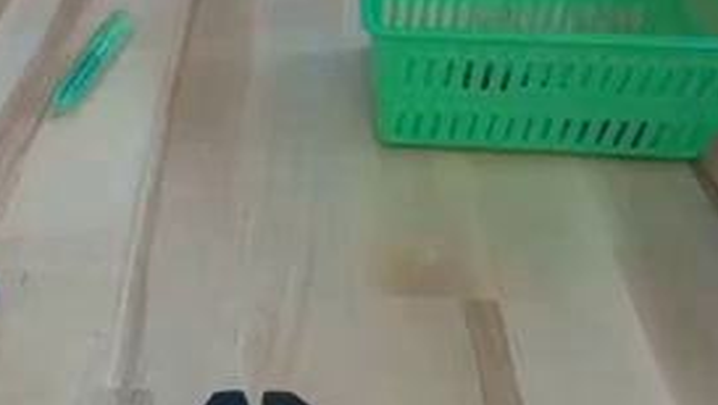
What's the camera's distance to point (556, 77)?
Around 0.337 metres.
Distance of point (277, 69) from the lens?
Around 0.404 metres.
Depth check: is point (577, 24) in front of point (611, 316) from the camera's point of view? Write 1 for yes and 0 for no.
0
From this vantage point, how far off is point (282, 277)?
Around 0.293 metres.
